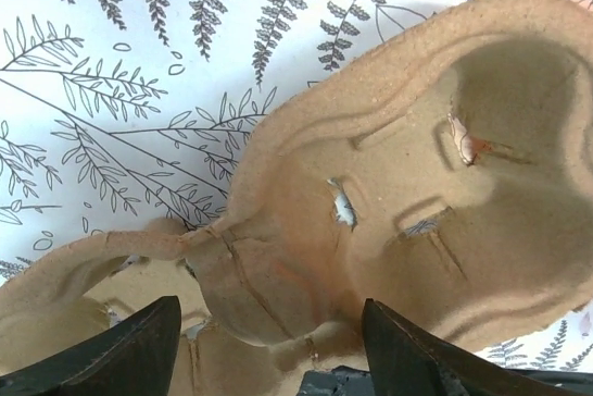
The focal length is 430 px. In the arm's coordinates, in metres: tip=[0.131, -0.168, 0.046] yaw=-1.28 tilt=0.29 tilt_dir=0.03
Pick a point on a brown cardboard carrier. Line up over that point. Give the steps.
Brown cardboard carrier: at (480, 123)
Where the gripper would land: (271, 309)
Gap right in the image ≈ 0.068 m
Gap up in the image ≈ 0.058 m
Image right, in the arm's axes = (cos(yaw), sin(yaw)) = (cos(-1.28), sin(-1.28)) = (0.287, -0.958)
Image up, in the arm's axes = (-sin(yaw), cos(yaw)) = (0.958, 0.287)
Move = gap right * image right + gap up * image up = 0.068 * (0.287, -0.958) + 0.058 * (0.958, 0.287) = (0.075, -0.048) m
Target = tip + move = (0.131, -0.168) + (0.075, -0.048) = (0.206, -0.216) m
Length of the move = sqrt(0.075^2 + (-0.048)^2) = 0.089 m
Lined up before the move (within 0.02 m)? 0.089 >= 0.02, so no
